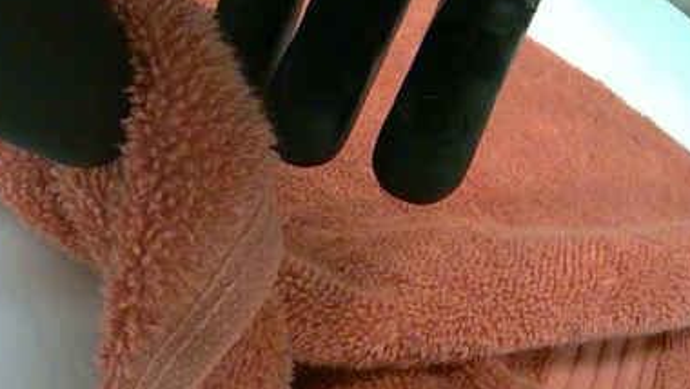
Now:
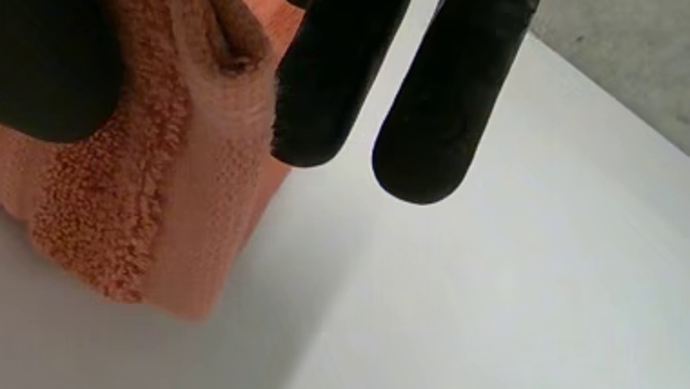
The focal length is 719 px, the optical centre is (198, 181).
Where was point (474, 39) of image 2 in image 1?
on the gripper
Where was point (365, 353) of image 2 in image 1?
out of view
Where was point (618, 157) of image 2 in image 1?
out of view
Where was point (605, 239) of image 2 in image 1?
out of view
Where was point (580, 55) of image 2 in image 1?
out of view
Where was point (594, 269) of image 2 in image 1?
out of view
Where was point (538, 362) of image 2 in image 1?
out of view
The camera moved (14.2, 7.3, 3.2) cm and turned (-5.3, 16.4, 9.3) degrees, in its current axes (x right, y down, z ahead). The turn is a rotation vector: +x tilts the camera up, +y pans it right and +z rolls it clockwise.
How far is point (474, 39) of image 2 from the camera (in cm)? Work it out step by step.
Same point in image 1: it moves with the camera, so can't triangulate
Depth by eye ≈ 11.5 cm
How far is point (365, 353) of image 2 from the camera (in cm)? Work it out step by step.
Same point in image 1: out of view, so can't triangulate
Depth by eye ≈ 20.6 cm
